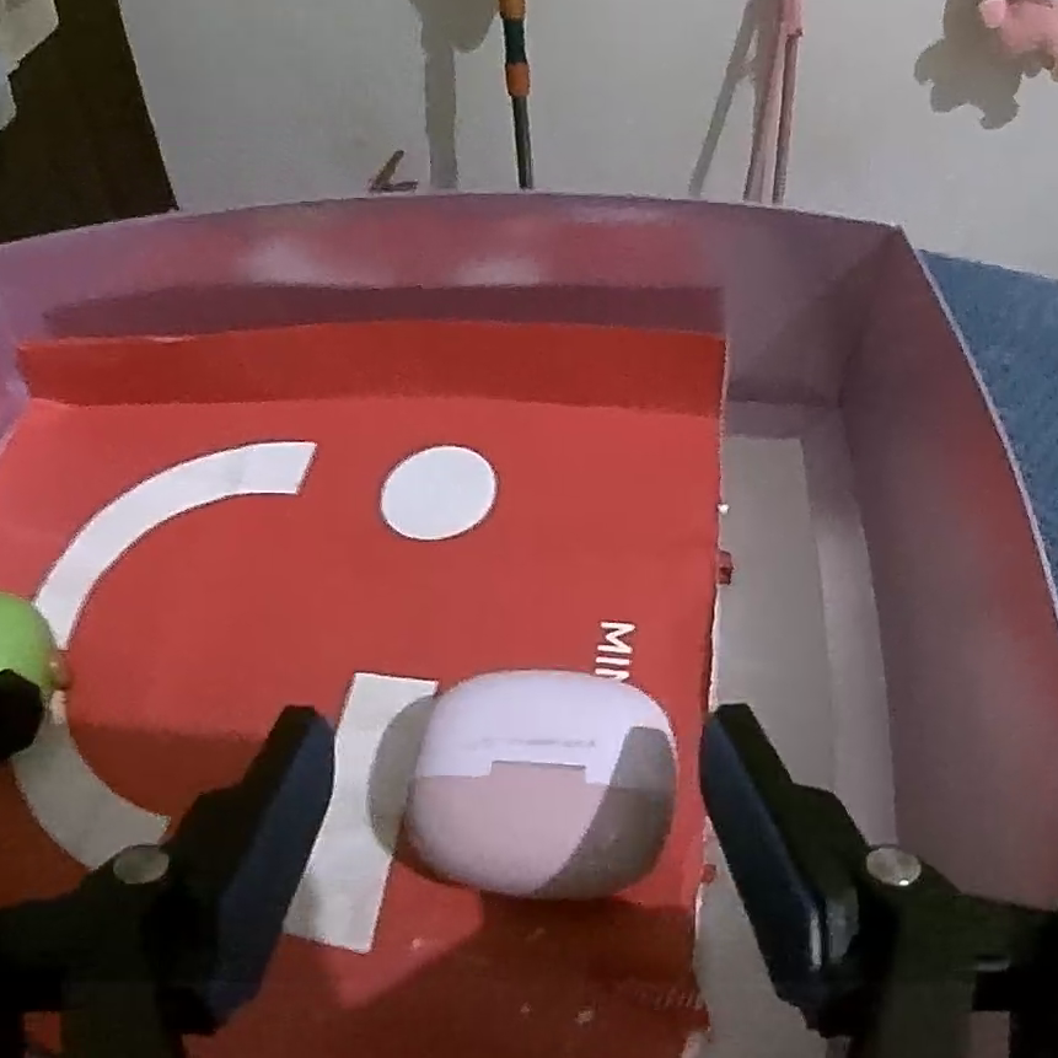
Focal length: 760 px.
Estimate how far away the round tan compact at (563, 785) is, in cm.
14.0
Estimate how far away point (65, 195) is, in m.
0.941
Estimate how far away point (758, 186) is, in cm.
105.4
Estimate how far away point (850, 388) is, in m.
0.201
